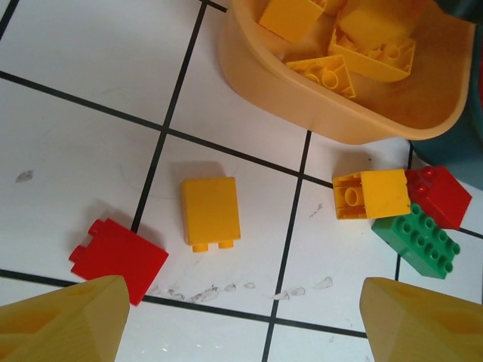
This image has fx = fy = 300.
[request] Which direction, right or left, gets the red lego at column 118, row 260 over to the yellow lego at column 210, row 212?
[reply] right
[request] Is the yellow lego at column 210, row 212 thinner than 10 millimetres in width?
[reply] No
